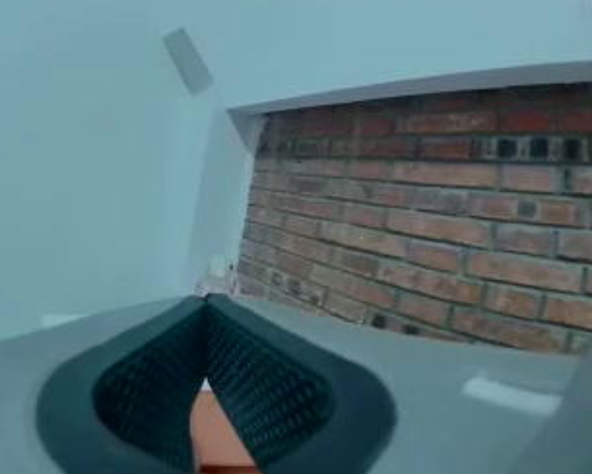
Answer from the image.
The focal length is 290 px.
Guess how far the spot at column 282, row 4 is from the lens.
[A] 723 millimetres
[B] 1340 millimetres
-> [A] 723 millimetres
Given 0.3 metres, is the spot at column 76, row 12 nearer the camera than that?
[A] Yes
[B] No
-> [B] No
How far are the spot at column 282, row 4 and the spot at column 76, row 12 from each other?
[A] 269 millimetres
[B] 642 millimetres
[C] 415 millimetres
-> [B] 642 millimetres
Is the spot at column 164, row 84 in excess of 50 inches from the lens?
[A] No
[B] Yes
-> [A] No
